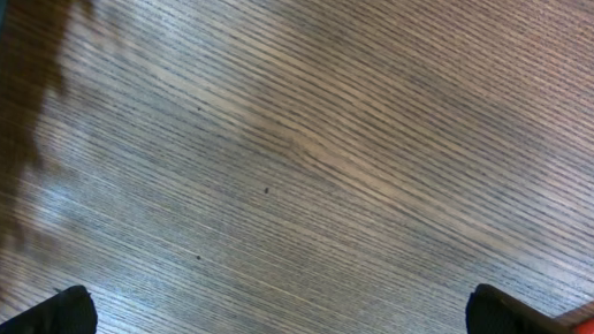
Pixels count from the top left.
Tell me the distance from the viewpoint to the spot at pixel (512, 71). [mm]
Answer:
151 millimeters.
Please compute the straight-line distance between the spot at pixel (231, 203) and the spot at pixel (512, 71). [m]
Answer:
0.127 meters.
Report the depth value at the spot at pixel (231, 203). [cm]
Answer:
16.5 centimeters.
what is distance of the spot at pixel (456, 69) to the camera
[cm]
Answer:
15.2 centimeters.
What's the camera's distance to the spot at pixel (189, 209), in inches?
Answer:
6.6 inches.
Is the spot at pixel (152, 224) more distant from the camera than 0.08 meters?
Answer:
Yes.
